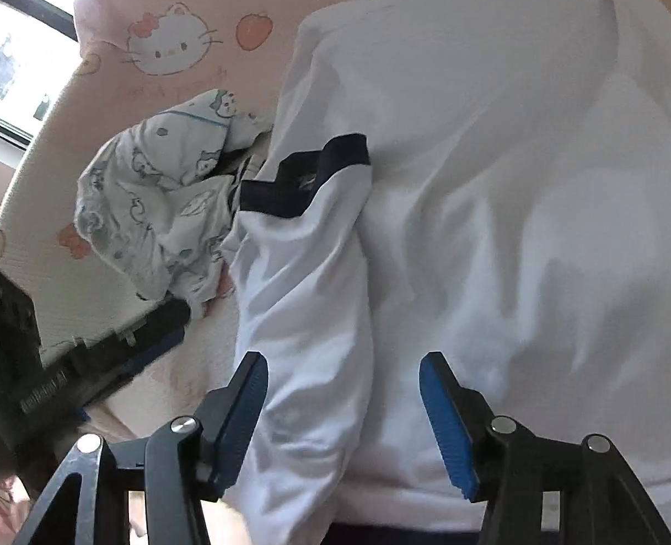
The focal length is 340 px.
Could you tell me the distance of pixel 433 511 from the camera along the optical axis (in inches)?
4.17

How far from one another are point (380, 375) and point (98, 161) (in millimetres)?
321

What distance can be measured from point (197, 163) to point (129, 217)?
82mm

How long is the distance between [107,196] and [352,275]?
0.27m

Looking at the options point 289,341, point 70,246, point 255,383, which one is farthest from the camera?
point 70,246

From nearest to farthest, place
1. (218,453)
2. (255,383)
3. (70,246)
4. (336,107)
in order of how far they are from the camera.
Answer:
1. (218,453)
2. (255,383)
3. (336,107)
4. (70,246)

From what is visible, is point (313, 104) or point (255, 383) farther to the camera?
point (313, 104)

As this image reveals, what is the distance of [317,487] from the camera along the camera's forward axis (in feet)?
0.38

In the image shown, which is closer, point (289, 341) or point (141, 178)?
point (289, 341)

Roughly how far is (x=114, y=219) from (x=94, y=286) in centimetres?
19.2

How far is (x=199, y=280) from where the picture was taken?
9.99 inches

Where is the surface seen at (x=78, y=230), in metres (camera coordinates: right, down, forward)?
(-0.251, -0.039, 0.259)

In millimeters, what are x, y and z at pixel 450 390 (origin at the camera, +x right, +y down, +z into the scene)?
(32, 34, 89)

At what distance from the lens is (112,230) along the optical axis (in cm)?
26.8

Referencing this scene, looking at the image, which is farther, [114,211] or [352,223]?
[114,211]

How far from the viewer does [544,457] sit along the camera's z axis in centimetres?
6.1

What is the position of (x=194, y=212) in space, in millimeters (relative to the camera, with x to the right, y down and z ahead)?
(-118, -49, 264)

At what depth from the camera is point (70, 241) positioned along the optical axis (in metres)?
0.37

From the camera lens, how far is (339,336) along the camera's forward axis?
0.13 meters

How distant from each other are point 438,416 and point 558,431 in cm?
5.0

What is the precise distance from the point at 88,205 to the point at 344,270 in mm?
271

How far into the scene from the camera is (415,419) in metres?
0.12

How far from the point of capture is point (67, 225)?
0.36 meters
